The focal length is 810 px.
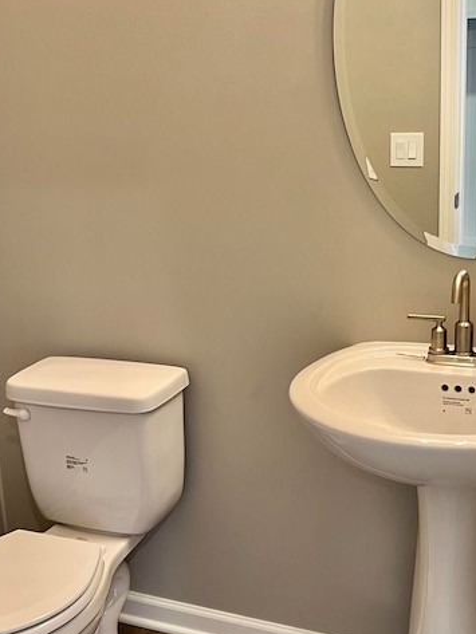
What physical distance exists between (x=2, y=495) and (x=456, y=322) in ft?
4.76

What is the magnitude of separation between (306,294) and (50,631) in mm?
890

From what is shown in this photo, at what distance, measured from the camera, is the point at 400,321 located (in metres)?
1.79

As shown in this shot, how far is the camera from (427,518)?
5.35 ft

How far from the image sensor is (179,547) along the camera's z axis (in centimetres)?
219

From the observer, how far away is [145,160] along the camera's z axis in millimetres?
1969

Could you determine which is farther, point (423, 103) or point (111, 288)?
point (111, 288)

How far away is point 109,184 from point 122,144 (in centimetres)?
11

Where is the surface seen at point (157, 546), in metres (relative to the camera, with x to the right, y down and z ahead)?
(-0.22, 0.62, 2.22)

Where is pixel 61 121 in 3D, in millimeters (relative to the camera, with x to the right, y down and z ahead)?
(-445, -493, 2046)

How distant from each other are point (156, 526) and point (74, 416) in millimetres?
385

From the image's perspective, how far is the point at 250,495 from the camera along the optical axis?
6.75 feet

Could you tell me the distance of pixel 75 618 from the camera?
167 cm

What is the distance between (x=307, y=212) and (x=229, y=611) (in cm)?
109

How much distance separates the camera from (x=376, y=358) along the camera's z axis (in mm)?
1735

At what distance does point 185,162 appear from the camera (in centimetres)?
193

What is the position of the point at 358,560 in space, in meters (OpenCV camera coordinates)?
(0.29, 0.59, 1.97)

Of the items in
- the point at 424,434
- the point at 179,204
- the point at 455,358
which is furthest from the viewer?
the point at 179,204

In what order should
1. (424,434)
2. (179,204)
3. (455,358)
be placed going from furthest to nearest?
(179,204), (455,358), (424,434)

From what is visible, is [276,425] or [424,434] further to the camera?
[276,425]

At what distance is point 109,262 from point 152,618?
996 mm

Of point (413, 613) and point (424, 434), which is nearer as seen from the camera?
point (424, 434)

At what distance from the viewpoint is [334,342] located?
6.14 feet
